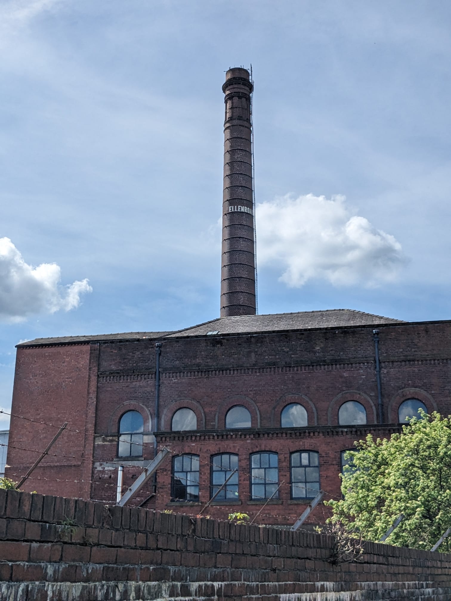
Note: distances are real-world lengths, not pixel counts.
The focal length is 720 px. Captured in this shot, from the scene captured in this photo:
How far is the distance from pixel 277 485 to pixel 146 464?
5063 mm

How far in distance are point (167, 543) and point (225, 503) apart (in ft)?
67.9

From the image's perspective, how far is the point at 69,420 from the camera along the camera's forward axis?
29109mm

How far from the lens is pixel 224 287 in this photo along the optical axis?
1754 inches

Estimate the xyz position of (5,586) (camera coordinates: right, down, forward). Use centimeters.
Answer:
(-125, 162, 409)

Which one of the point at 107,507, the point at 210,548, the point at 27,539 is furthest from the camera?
the point at 210,548

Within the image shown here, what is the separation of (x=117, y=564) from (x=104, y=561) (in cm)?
15

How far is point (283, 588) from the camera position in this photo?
760cm

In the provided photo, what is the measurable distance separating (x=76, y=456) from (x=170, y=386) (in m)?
4.61

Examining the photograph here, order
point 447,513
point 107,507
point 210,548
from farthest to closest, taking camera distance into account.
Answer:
point 447,513 > point 210,548 > point 107,507

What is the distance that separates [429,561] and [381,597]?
2989 millimetres

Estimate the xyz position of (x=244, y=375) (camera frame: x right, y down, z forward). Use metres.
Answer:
(0.72, 2.89, 27.69)

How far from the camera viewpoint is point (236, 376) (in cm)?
2775

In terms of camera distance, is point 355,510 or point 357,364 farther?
point 357,364

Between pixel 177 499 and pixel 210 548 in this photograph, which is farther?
pixel 177 499

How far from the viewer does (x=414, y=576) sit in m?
11.9

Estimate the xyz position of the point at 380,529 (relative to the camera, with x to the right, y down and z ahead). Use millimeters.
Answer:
(4080, 6043, 18969)

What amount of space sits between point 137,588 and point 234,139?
1740 inches

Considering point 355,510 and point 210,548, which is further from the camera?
point 355,510

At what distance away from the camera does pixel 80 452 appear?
28594 millimetres

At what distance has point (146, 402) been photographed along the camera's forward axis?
92.9 ft

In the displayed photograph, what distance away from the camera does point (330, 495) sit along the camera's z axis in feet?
80.7

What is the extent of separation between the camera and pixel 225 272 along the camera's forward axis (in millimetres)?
44781
